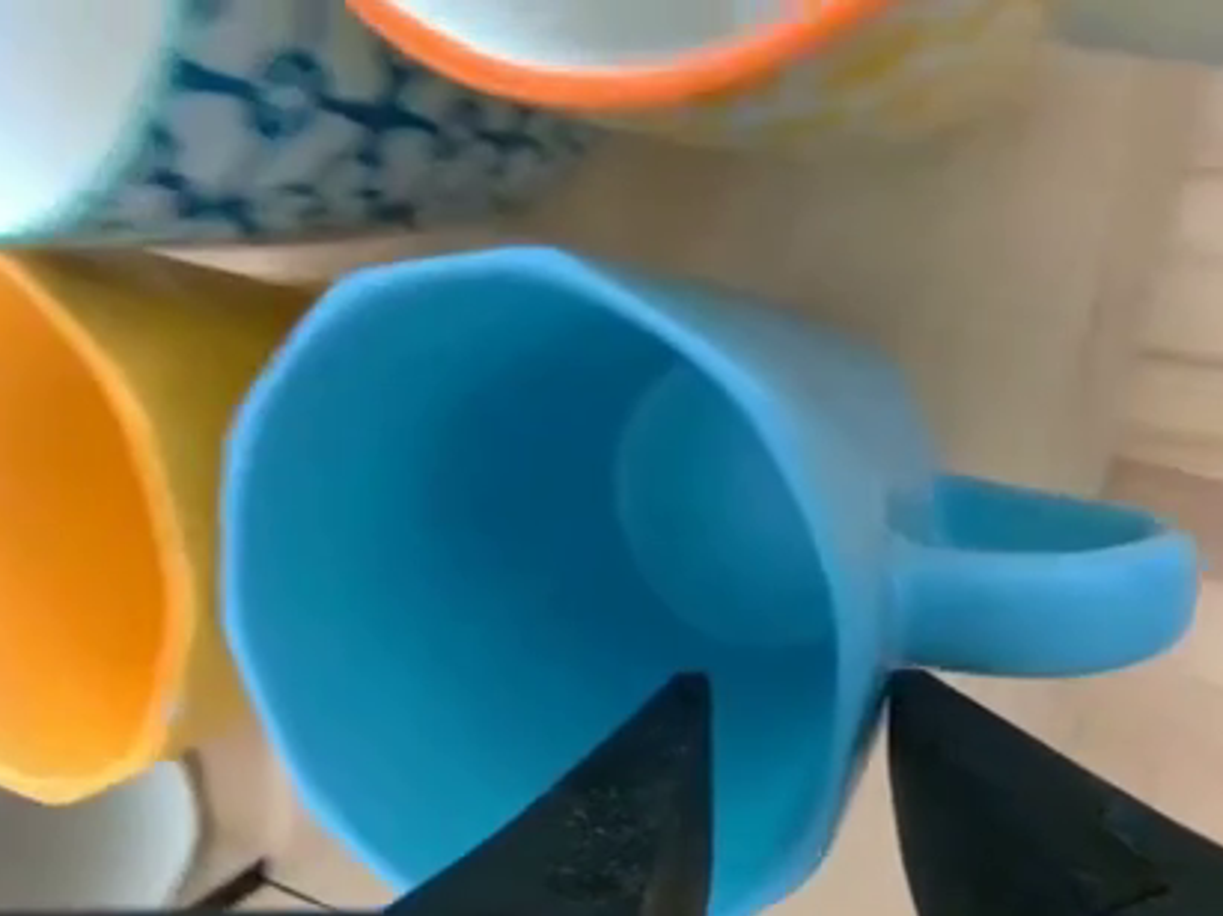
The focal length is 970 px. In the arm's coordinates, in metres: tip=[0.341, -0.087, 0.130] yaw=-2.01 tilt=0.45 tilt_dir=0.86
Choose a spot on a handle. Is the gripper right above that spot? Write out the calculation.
Handle: at (1039, 584)
Spot straight below the gripper: (1007, 490)
Gap right in the picture ≈ 0.022 m
Gap up in the picture ≈ 0.012 m (measured parallel to the ground, though from here the point appears below the landing spot)
Picture right, in the arm's axes = (cos(yaw), sin(yaw)) = (cos(-2.01), sin(-2.01)) = (-0.425, -0.905)
Picture up, in the arm's axes = (-sin(yaw), cos(yaw)) = (0.905, -0.425)
Move = gap right × picture right + gap up × picture up = 0.022 × (-0.425, -0.905) + 0.012 × (0.905, -0.425) = (0.002, -0.025) m
Target = tip + move = (0.341, -0.087) + (0.002, -0.025) = (0.343, -0.112) m
Distance to move = √(0.002² + (-0.025)²) = 0.025 m
Lined up (within 0.02 m)? 0.025 ≥ 0.02, so no
